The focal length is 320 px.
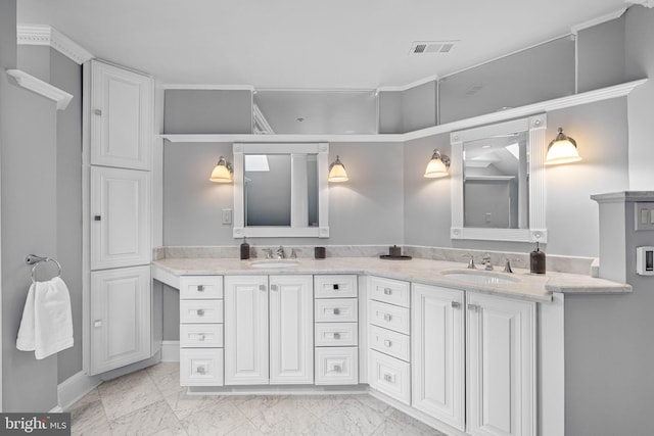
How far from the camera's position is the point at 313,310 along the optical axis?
7.56 feet

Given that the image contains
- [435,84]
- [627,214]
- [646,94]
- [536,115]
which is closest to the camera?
[627,214]

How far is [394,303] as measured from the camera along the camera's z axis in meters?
2.12

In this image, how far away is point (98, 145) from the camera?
2.41 metres

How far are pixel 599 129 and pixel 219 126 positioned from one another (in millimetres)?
2882

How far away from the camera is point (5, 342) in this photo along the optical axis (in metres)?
1.52

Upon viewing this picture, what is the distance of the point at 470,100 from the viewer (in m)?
2.56

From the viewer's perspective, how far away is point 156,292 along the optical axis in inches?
111

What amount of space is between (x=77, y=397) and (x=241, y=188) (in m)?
1.97

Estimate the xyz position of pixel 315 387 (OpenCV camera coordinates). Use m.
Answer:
(-0.09, 1.26, 2.36)

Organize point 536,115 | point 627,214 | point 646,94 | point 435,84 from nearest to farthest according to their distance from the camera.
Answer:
point 627,214, point 646,94, point 536,115, point 435,84

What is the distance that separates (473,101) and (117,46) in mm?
2717

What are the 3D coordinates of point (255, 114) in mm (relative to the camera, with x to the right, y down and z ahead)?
(-666, -968, 2967)

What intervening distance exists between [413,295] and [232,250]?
170cm

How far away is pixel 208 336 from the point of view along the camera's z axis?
229 cm

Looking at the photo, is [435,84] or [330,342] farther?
[435,84]

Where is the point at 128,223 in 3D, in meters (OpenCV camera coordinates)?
(-1.63, 0.04, 2.59)

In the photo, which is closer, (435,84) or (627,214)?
(627,214)

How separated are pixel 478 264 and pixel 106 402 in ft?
9.59

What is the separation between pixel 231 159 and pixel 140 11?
1264 millimetres

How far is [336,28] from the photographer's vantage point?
2.04 metres

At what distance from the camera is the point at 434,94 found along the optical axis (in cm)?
275

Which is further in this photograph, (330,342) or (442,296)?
(330,342)
